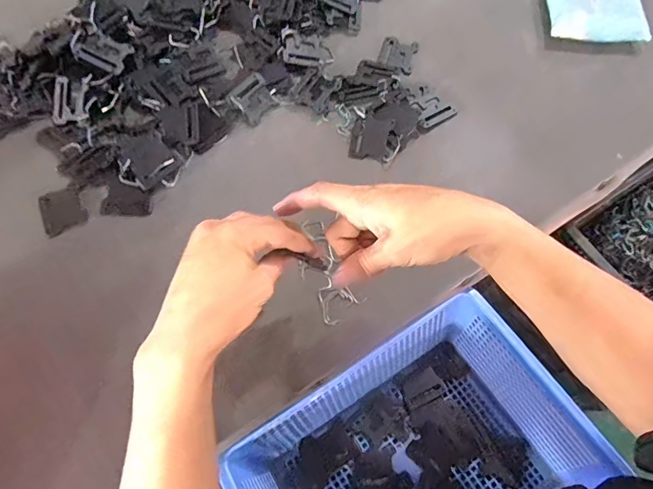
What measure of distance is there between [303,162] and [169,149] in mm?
144

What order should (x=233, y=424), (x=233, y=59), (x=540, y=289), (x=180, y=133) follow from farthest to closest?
(x=233, y=59) → (x=180, y=133) → (x=233, y=424) → (x=540, y=289)

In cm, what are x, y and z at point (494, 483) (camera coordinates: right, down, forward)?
(18.0, 25.6, 44.6)

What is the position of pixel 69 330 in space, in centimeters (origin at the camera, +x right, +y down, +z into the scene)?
(-24.1, 8.2, 42.1)

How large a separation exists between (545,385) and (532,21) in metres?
0.47

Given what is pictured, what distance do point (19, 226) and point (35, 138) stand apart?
0.11m

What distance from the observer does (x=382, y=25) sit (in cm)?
56.7

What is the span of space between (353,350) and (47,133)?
420 mm

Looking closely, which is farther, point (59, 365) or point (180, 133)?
point (180, 133)

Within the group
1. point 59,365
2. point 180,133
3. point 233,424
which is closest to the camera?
point 233,424

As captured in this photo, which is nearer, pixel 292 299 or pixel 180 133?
pixel 292 299

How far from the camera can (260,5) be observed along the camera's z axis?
550mm

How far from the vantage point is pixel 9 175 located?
0.49 metres

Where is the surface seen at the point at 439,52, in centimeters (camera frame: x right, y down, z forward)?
(14.3, -24.1, 54.6)

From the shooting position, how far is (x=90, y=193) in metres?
0.47

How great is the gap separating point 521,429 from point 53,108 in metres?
0.64

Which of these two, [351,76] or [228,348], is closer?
[228,348]

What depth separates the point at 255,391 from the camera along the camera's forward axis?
0.38 meters

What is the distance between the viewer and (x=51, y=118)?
0.52m

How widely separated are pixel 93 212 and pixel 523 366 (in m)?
0.46

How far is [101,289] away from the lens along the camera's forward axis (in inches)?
17.14

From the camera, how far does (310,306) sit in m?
0.41

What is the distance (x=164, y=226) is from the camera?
0.46 m
